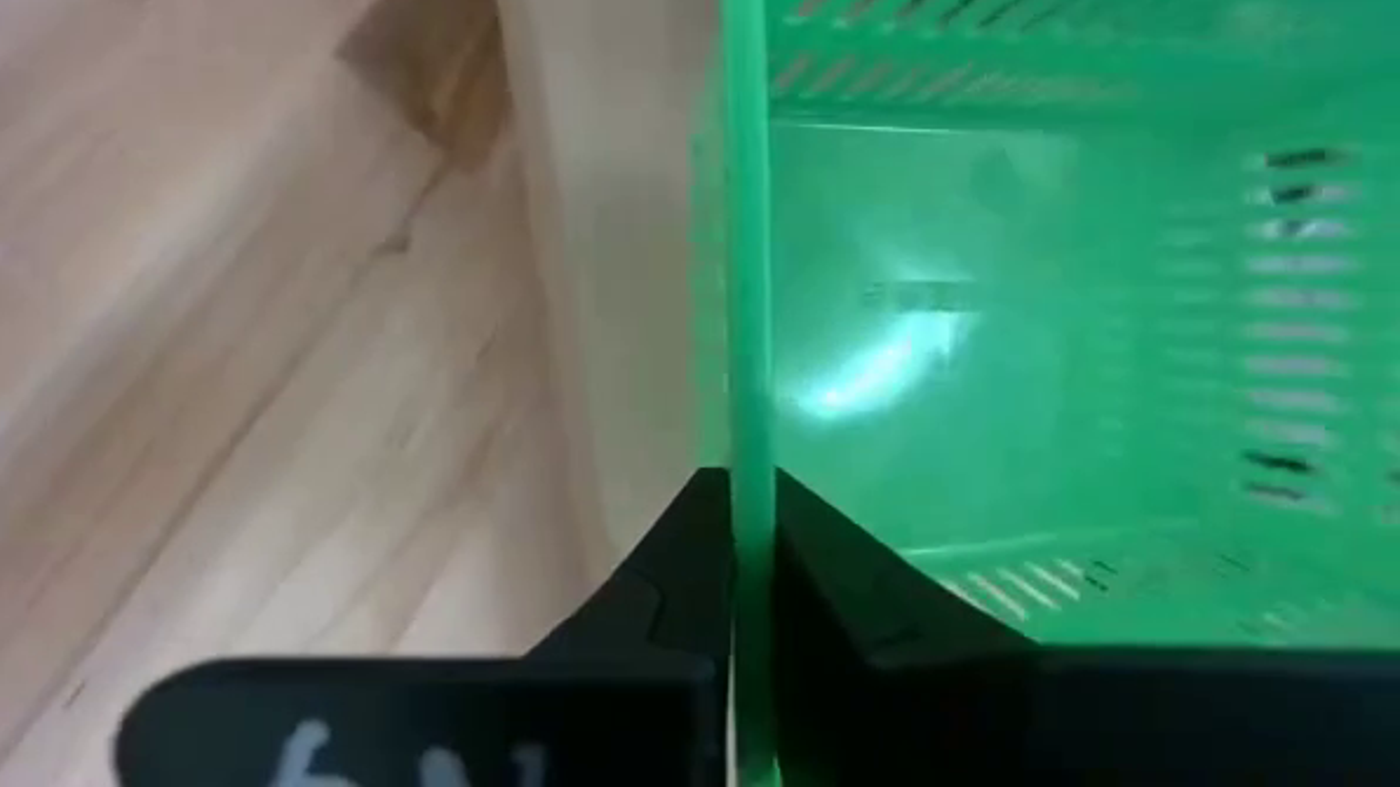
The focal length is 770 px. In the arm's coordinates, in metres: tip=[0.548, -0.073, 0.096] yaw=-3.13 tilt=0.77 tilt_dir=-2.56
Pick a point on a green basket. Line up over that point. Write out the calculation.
Green basket: pixel (1027, 294)
Going straight down, the gripper lands at: (442, 452)
Error right in the picture ≈ 0.132 m
Error up in the picture ≈ 0.041 m
Picture right, in the arm's axes = (cos(yaw), sin(yaw)) = (cos(-3.13), sin(-3.13)) = (-1.000, -0.012)
Picture up, in the arm's axes = (-sin(yaw), cos(yaw)) = (0.012, -1.000)
Move = error right · picture right + error up · picture up = 0.132 · (-1.000, -0.012) + 0.041 · (0.012, -1.000) = (-0.132, -0.043) m
Goal = tip + move = (0.548, -0.073) + (-0.132, -0.043) = (0.416, -0.116) m
Length of the move = √((-0.132)² + (-0.043)²) = 0.139 m
Lined up before moving (within 0.02 m)? 0.139 ≥ 0.02, so no
